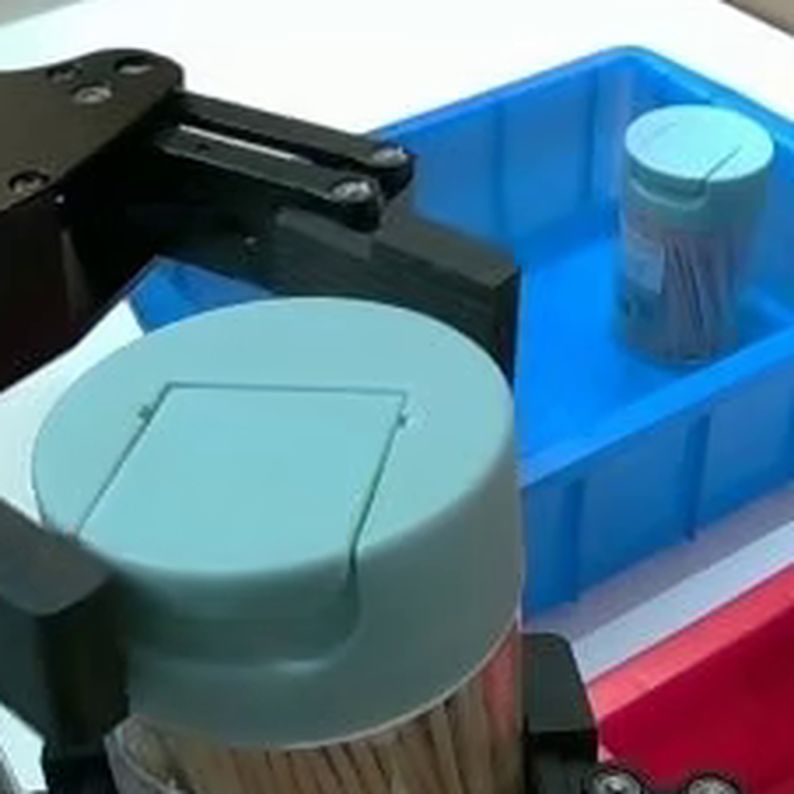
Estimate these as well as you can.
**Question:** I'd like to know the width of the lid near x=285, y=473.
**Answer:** approximately 40 mm

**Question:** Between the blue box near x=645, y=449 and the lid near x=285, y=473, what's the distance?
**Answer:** approximately 287 mm

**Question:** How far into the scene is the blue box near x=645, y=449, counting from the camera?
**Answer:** approximately 388 mm

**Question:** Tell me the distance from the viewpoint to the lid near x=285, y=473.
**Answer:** approximately 121 mm

